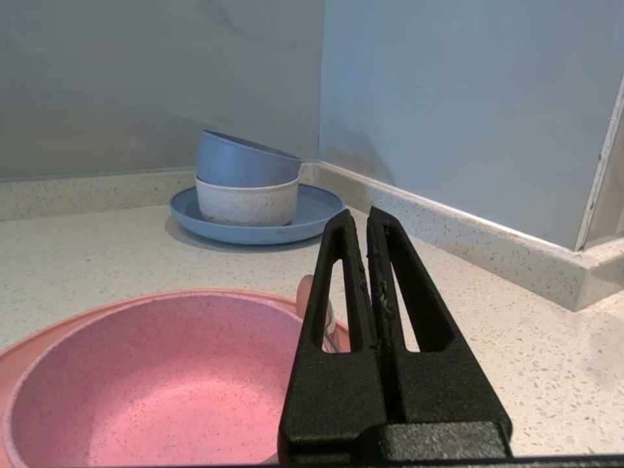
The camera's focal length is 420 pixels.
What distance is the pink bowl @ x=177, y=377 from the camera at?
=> About 0.209 m.
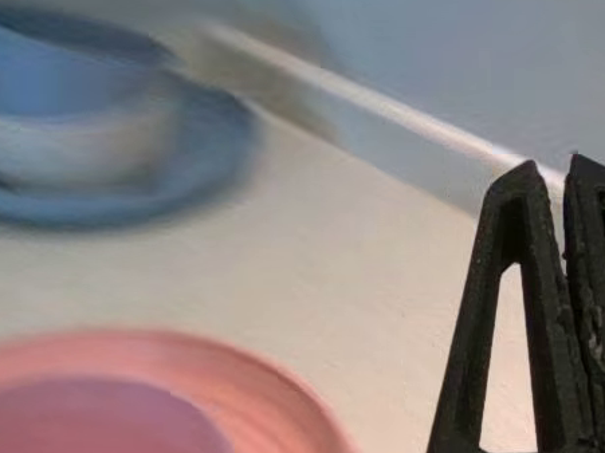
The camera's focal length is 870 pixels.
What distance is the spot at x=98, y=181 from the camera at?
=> About 0.499 m.
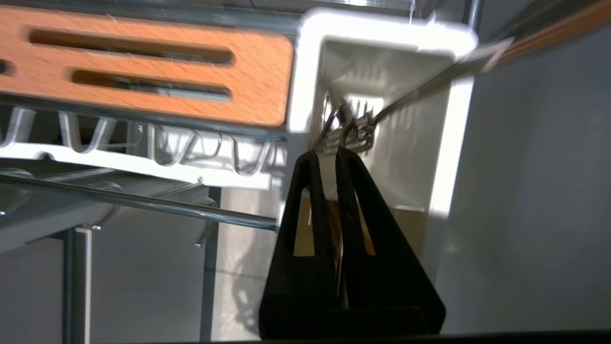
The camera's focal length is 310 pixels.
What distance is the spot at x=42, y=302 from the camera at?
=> About 0.313 m.
